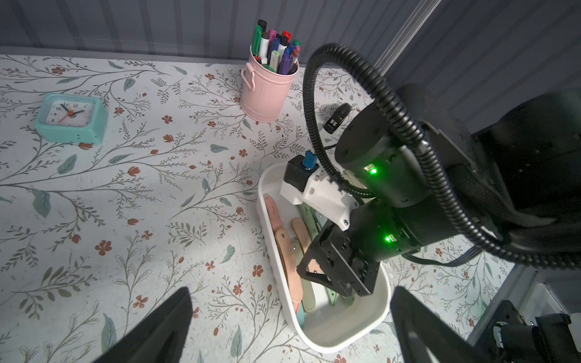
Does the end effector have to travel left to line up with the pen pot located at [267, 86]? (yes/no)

Yes.

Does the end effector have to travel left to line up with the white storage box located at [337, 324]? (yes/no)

No.

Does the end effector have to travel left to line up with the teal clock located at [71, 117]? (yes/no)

Yes.

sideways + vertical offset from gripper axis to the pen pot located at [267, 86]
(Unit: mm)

Left 42 millimeters, up 66 millimeters.

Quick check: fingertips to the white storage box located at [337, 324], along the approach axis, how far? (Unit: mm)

111 millimeters.

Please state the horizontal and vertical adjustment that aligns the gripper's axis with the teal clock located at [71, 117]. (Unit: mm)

Left 306 millimeters, up 35 millimeters.

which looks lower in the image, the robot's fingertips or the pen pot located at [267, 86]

The robot's fingertips.

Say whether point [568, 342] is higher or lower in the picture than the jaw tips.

Lower.

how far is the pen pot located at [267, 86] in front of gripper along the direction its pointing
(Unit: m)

0.343 meters.

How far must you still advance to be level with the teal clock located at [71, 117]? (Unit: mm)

229 millimeters.

